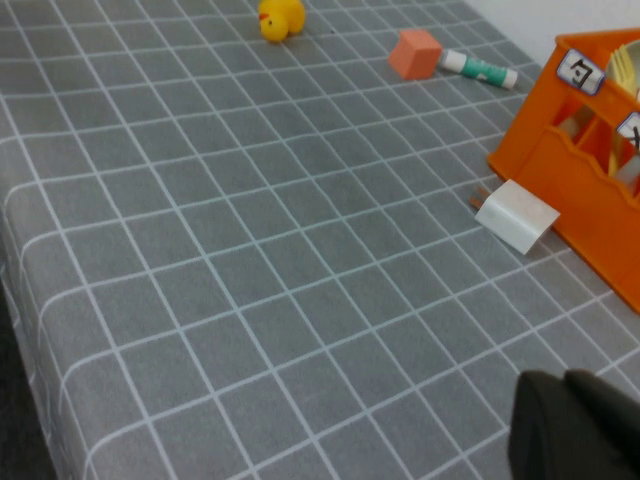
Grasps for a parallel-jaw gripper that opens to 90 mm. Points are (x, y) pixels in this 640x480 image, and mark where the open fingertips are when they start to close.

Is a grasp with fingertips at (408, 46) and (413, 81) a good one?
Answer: Yes

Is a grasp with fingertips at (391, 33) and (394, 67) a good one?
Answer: No

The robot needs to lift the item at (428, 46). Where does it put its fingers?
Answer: [[394, 44], [428, 81]]

